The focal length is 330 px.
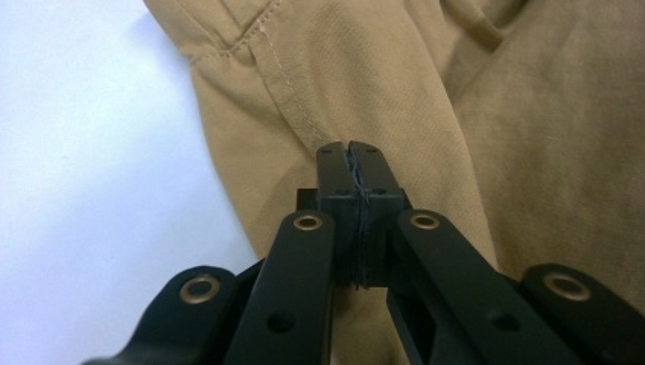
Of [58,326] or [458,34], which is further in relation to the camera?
[458,34]

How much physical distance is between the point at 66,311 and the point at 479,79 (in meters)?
0.17

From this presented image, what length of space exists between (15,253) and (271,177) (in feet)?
0.28

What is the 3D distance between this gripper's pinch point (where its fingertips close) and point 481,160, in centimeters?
5.0

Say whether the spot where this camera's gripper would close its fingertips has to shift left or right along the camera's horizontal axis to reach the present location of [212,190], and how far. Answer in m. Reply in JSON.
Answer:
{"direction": "left", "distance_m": 0.048}

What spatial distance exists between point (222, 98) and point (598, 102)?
0.12 m

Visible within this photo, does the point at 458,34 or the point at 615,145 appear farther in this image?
the point at 458,34

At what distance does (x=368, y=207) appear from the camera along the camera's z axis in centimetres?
8.3

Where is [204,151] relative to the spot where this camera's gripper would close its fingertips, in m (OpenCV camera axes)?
(-0.051, -0.013, 0.003)

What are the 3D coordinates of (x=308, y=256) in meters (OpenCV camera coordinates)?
(-0.003, 0.015, 0.066)

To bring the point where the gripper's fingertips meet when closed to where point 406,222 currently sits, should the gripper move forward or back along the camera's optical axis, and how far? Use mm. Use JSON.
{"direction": "back", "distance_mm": 35}

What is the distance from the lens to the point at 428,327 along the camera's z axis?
7.1cm

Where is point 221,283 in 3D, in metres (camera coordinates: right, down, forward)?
(-0.019, 0.019, 0.062)

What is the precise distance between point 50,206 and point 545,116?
6.66 inches

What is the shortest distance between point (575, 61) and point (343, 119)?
82 millimetres

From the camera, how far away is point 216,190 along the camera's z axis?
0.365 feet

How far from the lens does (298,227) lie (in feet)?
0.25

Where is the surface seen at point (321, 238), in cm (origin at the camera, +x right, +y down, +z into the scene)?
(0.0, 1.2, 7.1)

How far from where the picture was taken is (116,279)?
105mm

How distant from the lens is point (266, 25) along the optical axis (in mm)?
113

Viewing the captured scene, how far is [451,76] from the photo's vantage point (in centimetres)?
13.5

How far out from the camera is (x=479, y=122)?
12.4 cm

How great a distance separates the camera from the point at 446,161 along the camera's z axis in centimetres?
10.7

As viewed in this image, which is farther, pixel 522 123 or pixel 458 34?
pixel 458 34

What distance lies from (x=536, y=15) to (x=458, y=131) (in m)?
0.06
